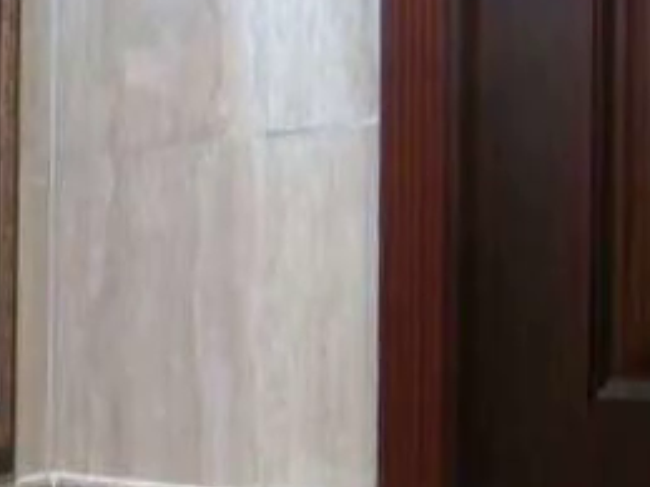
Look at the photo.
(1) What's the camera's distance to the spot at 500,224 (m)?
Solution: It's roughly 0.91 m from the lens.
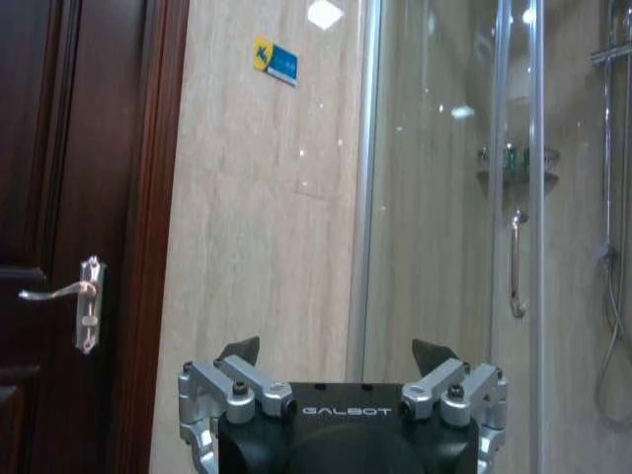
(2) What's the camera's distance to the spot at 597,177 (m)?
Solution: It's roughly 1.15 m from the lens.
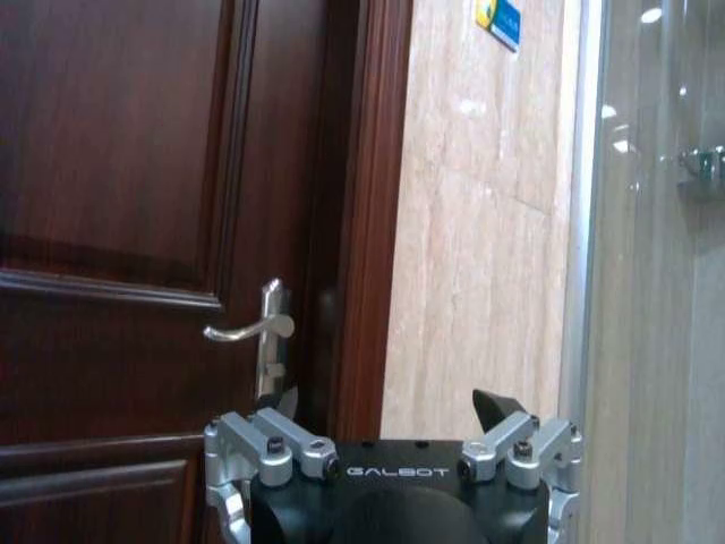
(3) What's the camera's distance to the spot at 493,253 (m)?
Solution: It's roughly 0.67 m from the lens.
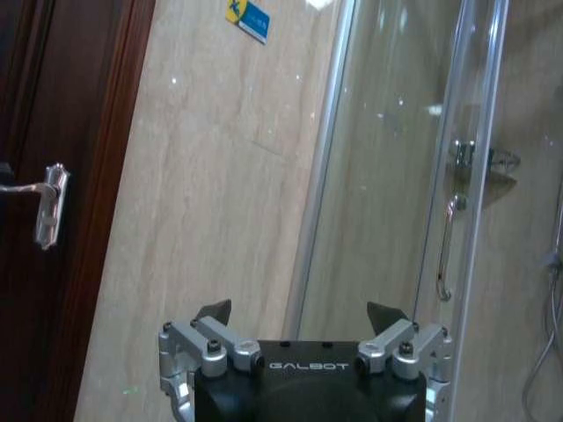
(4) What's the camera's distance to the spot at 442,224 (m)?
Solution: It's roughly 0.55 m from the lens.
